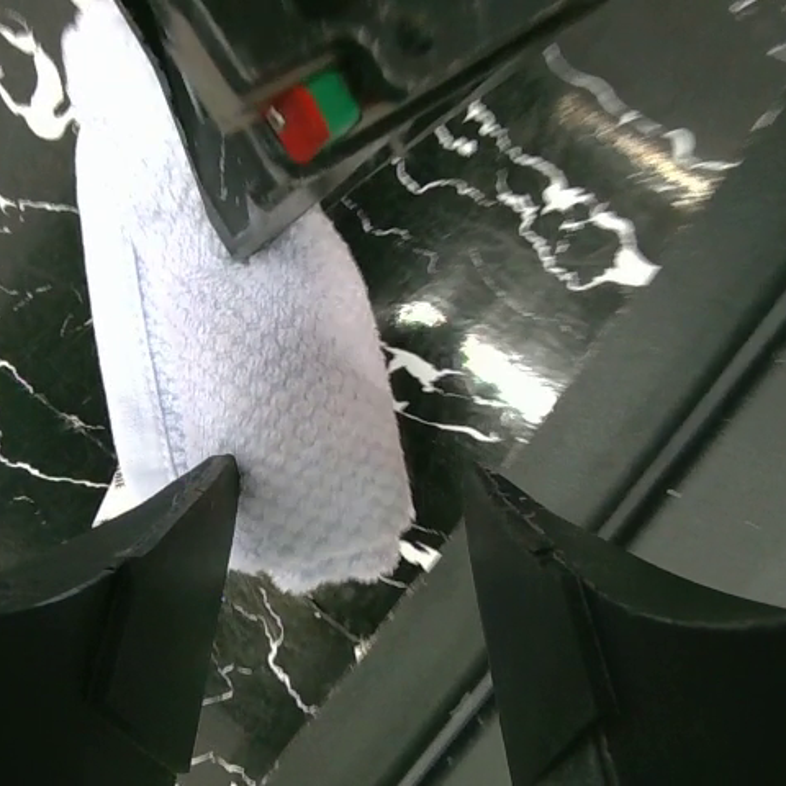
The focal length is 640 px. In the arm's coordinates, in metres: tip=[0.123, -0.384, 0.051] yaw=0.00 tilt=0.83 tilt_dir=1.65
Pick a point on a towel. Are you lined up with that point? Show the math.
Towel: pixel (251, 361)
Where the gripper would land if it went straight down: (351, 477)
Offset right in the picture ≈ -0.024 m
Offset up in the picture ≈ 0.027 m
Picture right, in the arm's axes = (cos(yaw), sin(yaw)) = (cos(0.00), sin(0.00)) = (1.000, 0.000)
Picture up, in the arm's axes = (-sin(yaw), cos(yaw)) = (0.000, 1.000)
Move = offset right * picture right + offset up * picture up = -0.024 * (1.000, 0.000) + 0.027 * (0.000, 1.000) = (-0.024, 0.027) m
New position = tip + move = (0.123, -0.384) + (-0.024, 0.027) = (0.099, -0.357) m
Length of the move = sqrt((-0.024)^2 + 0.027^2) = 0.036 m
Lined up (within 0.02 m)? 0.036 >= 0.02, so no
